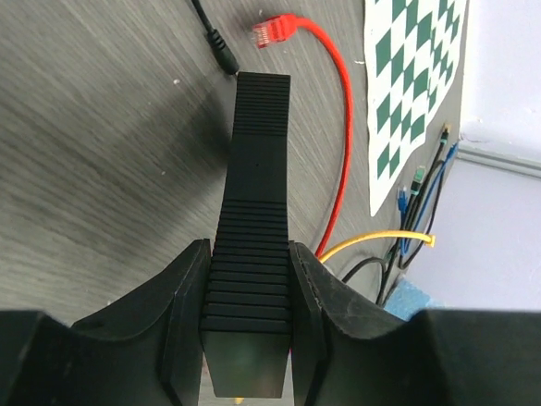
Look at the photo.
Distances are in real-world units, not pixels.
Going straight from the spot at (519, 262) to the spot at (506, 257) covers 1.0 inches.
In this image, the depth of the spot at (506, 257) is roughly 35.3 inches.
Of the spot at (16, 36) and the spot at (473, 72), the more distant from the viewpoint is the spot at (473, 72).
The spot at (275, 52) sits 9.7 inches from the camera.
